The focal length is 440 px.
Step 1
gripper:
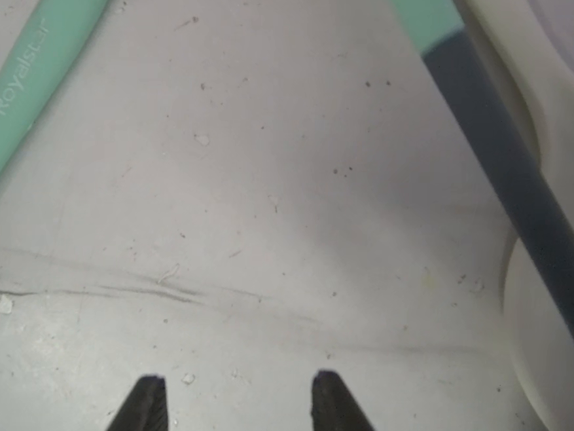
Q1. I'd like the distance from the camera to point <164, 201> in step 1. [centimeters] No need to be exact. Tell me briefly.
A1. Roughly 16 cm.

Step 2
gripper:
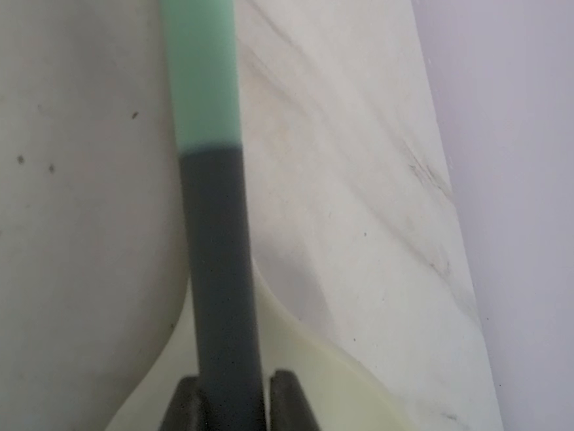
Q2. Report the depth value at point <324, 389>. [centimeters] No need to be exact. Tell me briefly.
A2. 13 cm or so.

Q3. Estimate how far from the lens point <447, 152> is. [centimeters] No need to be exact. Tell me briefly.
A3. 39 cm.

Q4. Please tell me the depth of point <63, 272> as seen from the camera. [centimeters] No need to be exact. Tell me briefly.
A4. It's roughly 10 cm from the lens.

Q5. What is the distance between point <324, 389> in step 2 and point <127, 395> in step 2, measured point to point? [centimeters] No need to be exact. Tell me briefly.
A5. Just about 5 cm.

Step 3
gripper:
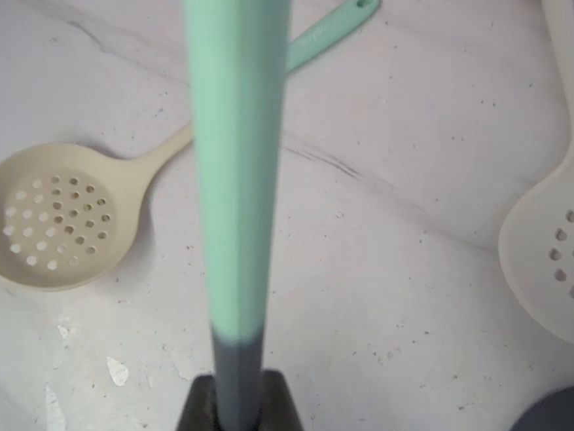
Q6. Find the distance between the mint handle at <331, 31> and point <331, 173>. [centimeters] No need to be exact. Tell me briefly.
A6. 10 cm or so.

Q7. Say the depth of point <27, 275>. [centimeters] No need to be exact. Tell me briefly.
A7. Approximately 26 cm.

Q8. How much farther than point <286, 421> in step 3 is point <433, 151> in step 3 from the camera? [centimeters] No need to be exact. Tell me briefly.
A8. Approximately 22 cm.

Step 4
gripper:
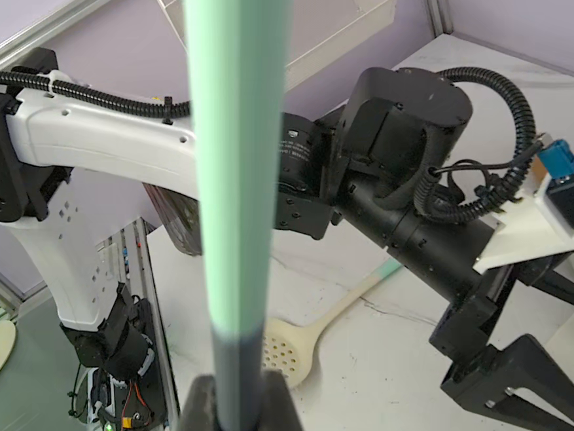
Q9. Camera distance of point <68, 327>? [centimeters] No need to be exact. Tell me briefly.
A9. I'd estimate 54 cm.

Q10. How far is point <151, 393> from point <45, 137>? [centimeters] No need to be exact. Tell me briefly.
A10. About 40 cm, straight-line.

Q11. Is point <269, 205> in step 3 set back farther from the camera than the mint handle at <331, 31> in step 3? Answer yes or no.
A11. no

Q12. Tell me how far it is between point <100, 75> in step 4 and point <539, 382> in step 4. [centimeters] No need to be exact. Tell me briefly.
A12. Close to 69 cm.

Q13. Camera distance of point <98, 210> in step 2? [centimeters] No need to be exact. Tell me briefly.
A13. Its depth is about 11 cm.

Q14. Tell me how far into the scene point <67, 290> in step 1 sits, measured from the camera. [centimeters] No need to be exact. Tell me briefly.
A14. Approximately 17 cm.

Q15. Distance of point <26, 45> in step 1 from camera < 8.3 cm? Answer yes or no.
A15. no

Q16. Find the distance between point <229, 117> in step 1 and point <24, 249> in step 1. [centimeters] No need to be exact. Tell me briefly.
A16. The distance is about 9 cm.

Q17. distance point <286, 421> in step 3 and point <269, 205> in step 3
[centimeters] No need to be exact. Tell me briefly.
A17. approx 5 cm

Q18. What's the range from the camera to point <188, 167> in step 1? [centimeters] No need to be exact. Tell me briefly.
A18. I'd say 16 cm.

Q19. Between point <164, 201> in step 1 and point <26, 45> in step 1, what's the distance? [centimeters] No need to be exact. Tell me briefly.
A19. ~7 cm

